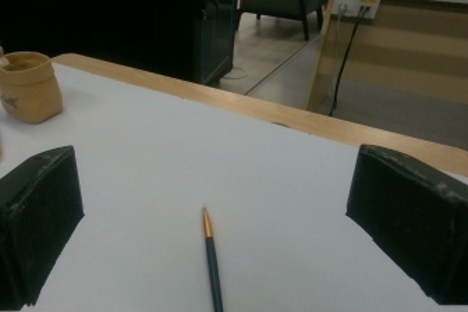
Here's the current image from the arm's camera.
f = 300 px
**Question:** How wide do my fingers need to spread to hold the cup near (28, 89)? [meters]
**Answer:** 0.074 meters

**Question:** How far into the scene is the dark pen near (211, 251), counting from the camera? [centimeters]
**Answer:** 25.2 centimeters

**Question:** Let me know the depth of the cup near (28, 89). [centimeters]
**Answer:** 39.3 centimeters

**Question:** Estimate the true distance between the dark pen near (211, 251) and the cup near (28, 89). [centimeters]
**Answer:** 31.9 centimeters

